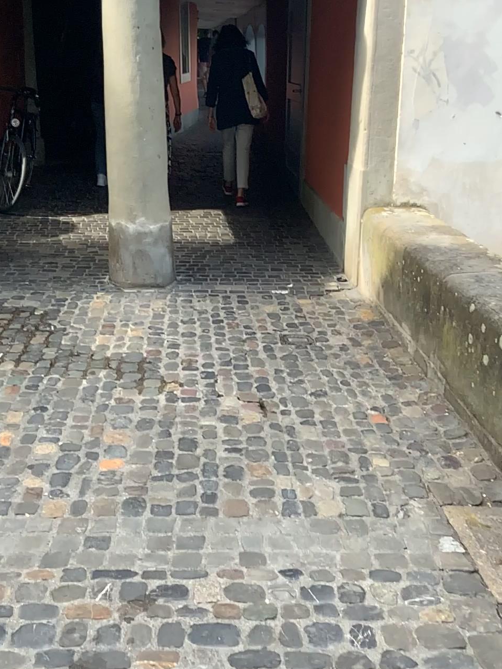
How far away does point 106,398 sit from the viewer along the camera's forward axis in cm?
392

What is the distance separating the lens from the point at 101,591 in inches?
99.5

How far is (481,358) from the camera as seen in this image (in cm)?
347

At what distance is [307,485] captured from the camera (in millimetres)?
3220

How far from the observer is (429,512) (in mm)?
3069

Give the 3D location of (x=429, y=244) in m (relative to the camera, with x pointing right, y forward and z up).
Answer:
(0.99, 4.67, 0.50)

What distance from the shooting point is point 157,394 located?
3980 millimetres

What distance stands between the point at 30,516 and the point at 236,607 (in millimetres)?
880

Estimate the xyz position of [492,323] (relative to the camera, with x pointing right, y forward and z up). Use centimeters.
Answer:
(98, 339, 4)

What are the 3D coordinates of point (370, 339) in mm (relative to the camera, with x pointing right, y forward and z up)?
(684, 4806, -28)

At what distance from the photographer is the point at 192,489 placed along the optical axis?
316 cm

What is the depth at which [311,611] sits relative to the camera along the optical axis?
2.48 metres

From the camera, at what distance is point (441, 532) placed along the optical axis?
9.67 ft
